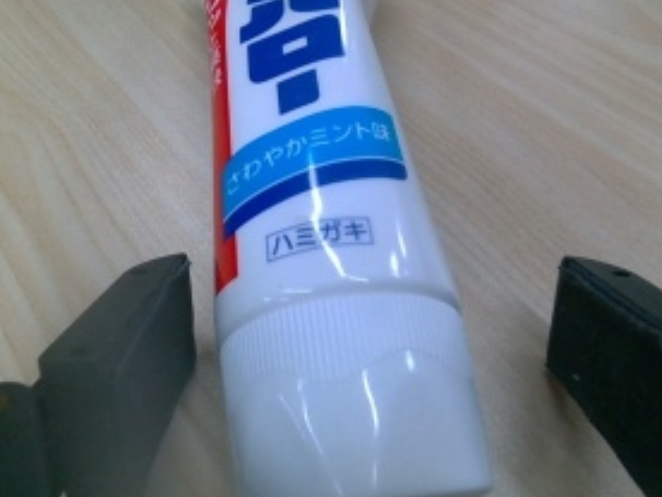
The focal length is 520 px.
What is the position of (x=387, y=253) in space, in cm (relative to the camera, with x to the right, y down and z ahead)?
(0.8, 0.1, 7.1)

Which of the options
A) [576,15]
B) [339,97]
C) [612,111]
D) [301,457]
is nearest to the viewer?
[301,457]

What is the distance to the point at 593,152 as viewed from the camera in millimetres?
132

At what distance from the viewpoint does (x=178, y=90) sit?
0.14 meters

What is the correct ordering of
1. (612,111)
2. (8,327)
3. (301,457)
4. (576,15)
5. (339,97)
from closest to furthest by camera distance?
(301,457) → (339,97) → (8,327) → (612,111) → (576,15)

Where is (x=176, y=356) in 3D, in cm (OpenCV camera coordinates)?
(-2.5, 1.7, 8.2)

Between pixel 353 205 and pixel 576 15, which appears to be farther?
pixel 576 15

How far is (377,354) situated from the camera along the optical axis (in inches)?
2.61

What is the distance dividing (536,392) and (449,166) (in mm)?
57

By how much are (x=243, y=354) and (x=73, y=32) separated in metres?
0.13

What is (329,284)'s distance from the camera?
6.9cm

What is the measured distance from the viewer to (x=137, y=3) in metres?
0.16

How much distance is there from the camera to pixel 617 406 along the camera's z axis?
7.3 centimetres

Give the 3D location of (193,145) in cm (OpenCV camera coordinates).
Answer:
(-3.5, -2.6, 13.3)

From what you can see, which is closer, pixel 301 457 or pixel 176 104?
pixel 301 457

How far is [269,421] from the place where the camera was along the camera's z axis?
0.07 meters

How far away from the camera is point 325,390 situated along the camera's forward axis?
0.214 ft

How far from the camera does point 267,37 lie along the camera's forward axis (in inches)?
3.76

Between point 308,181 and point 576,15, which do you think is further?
point 576,15

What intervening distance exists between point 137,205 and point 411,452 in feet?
0.29

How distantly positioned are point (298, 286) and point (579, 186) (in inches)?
3.47

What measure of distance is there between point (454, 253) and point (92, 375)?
0.08 m
